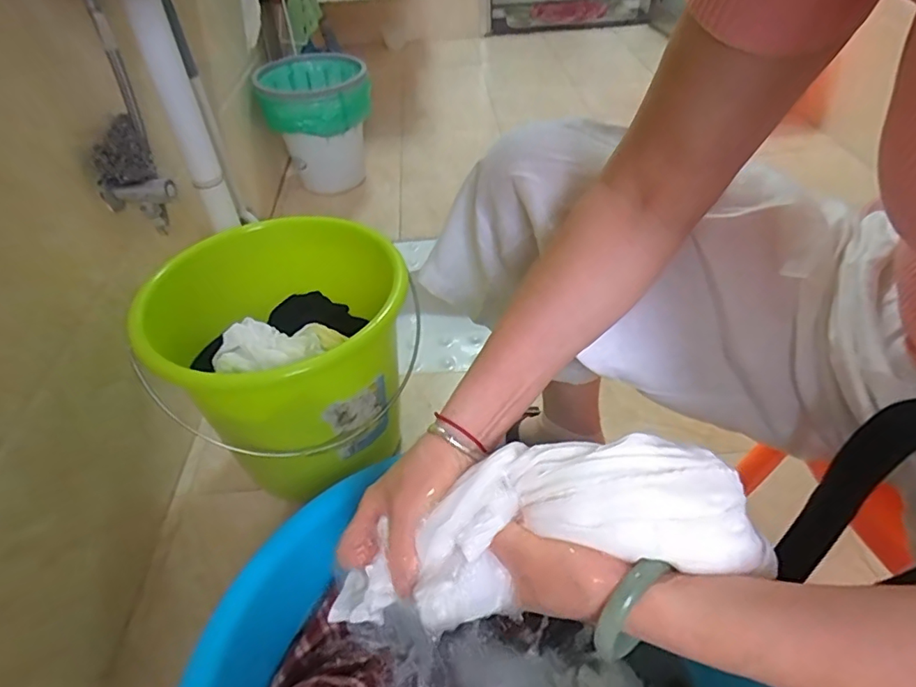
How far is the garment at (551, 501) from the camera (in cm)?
35.0
